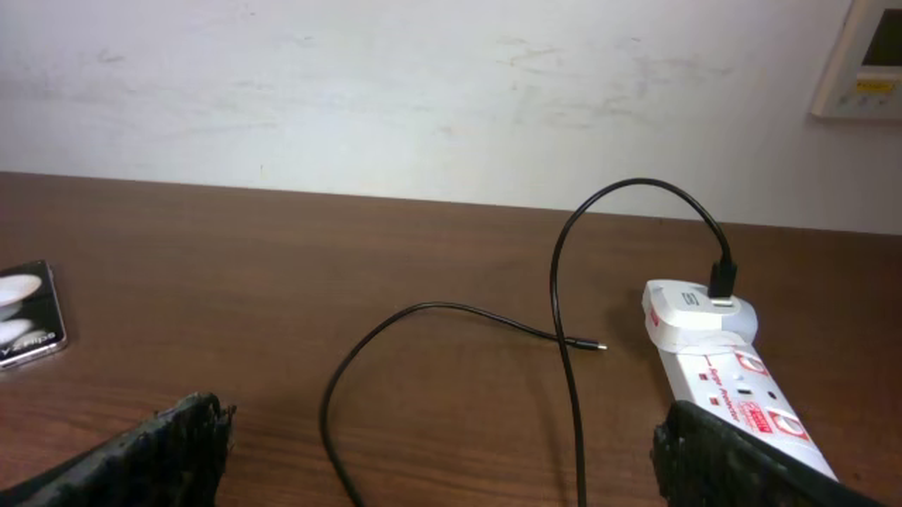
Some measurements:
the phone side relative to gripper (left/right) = Left.
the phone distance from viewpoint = 0.369 m.
